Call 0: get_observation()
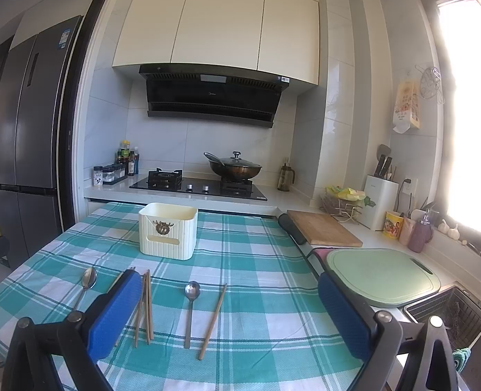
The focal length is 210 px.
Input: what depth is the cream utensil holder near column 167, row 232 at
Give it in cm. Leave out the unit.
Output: 55.5
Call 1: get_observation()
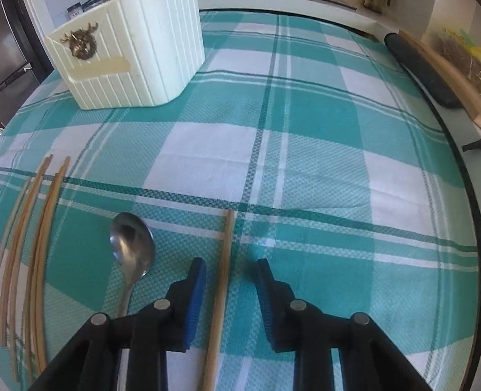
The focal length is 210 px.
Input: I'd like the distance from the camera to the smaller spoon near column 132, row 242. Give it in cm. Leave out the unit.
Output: 11.2
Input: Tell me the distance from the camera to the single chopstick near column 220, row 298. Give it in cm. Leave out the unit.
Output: 11.6
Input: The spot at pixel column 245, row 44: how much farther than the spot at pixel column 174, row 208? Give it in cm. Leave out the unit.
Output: 13.3
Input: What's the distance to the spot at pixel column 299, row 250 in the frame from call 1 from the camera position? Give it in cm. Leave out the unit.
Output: 13.0
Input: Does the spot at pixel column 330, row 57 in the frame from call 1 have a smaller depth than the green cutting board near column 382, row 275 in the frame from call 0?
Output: Yes
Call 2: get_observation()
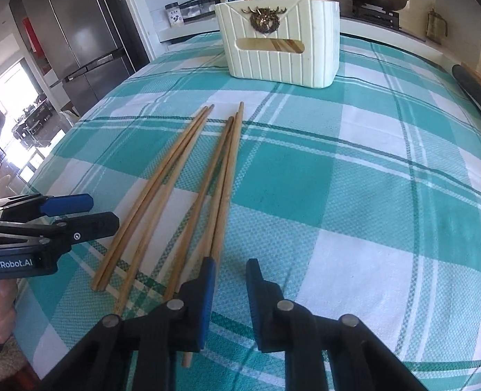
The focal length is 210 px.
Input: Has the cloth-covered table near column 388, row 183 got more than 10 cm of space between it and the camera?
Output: Yes
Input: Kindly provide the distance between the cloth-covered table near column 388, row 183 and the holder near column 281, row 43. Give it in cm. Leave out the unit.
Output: 20.8
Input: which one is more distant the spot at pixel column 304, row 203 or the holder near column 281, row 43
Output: holder near column 281, row 43
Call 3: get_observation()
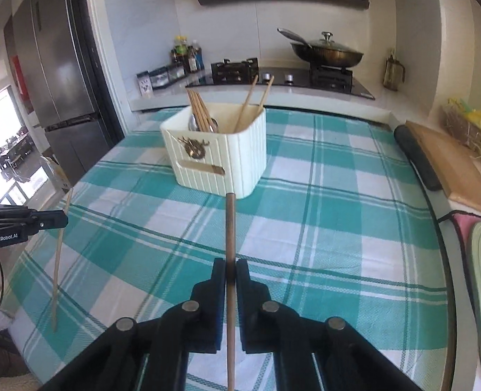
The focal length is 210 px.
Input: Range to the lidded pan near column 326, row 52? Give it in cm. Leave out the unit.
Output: 62.1
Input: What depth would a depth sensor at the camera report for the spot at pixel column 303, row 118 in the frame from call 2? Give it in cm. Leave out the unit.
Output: 21.1
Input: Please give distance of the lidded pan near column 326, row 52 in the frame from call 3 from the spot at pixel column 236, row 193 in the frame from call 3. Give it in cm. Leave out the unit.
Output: 68.1
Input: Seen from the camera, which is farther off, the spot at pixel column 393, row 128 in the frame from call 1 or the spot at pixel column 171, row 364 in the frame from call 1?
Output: spot at pixel column 393, row 128 in the frame from call 1
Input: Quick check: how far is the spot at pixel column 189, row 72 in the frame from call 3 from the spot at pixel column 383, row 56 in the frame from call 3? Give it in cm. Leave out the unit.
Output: 110.9
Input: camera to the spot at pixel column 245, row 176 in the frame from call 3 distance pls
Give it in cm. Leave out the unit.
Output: 34.2
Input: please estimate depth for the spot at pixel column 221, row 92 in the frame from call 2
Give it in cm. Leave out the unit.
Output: 27.1
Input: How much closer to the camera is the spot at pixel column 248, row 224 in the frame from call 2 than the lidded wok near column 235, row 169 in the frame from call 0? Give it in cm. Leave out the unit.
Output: 102.2
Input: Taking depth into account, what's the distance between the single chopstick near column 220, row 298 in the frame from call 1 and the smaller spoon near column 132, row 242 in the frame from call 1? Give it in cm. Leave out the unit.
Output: 6.2
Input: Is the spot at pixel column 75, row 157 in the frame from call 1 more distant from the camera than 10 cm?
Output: Yes
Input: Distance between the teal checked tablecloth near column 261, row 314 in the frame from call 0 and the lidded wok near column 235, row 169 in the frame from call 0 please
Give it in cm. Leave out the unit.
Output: 86.7
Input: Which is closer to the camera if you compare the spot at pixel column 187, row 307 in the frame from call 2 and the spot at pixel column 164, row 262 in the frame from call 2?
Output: spot at pixel column 187, row 307 in the frame from call 2
